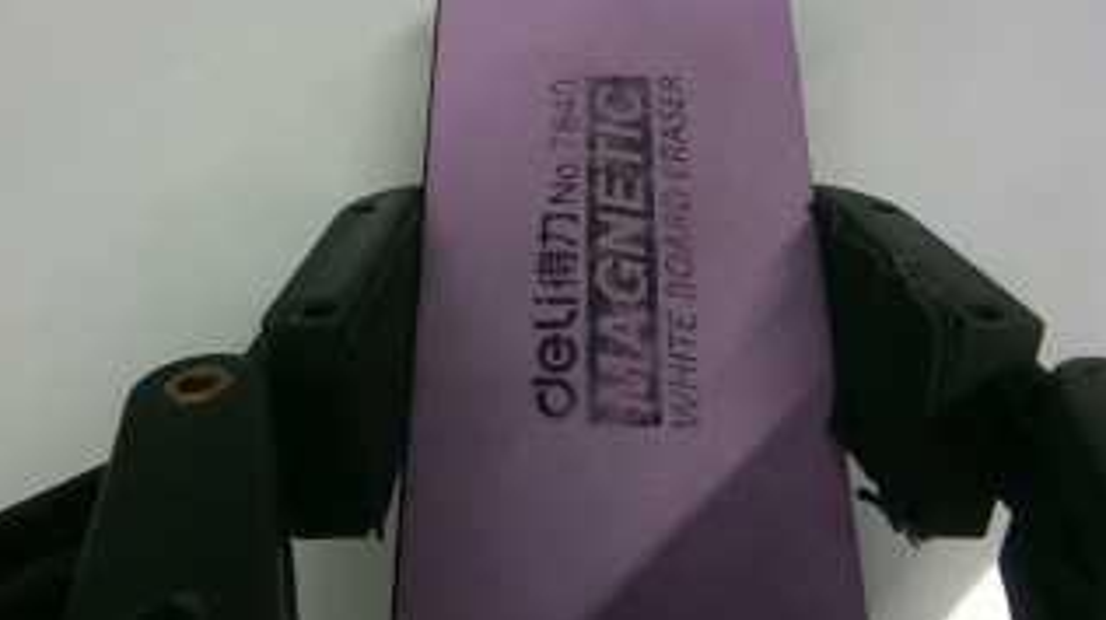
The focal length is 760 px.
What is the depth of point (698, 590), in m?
0.07
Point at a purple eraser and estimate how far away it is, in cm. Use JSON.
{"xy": [628, 499], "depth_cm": 7.7}
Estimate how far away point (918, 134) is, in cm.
12.9
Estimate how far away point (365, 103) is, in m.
0.14
